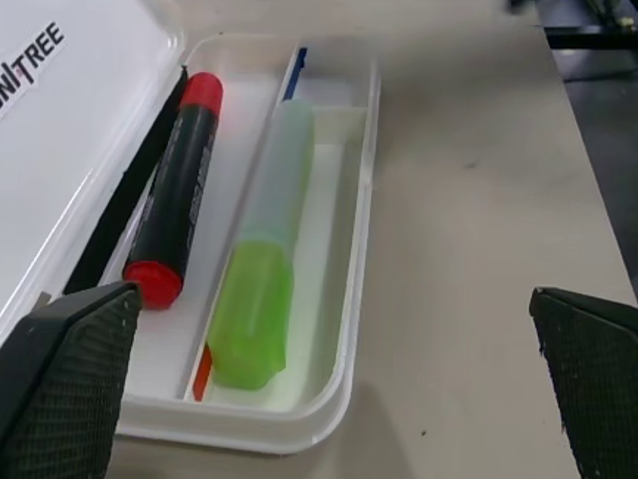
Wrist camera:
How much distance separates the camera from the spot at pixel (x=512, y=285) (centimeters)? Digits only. 18.2
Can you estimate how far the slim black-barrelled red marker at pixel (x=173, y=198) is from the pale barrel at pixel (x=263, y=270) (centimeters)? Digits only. 4.8
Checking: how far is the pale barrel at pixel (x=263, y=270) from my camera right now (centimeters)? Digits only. 16.8
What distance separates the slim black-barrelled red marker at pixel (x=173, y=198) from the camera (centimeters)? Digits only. 19.4
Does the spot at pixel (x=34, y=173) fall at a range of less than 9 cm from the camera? no
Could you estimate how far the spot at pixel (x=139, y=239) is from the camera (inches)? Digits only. 7.1
